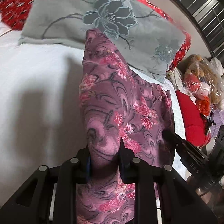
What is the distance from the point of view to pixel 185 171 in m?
0.34

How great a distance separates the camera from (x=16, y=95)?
157 millimetres

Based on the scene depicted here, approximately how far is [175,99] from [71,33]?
557 millimetres

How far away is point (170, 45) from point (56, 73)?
430 mm

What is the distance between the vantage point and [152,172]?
69 millimetres

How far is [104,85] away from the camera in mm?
114

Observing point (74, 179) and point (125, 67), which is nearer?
point (74, 179)

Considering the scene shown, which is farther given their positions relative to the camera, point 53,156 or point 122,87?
point 53,156

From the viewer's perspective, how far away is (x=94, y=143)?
3.55 inches

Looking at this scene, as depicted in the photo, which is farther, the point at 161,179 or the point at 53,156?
the point at 53,156

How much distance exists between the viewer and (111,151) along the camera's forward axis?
0.09 meters

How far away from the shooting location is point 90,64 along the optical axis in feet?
0.43

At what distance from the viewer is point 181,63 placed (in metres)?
0.77

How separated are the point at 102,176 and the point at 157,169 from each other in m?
0.05

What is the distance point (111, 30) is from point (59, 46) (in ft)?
0.56

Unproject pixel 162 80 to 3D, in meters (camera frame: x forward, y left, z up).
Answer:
(0.460, -0.248, 0.155)

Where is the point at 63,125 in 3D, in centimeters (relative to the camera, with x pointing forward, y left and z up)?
(19.1, 9.5, -2.6)
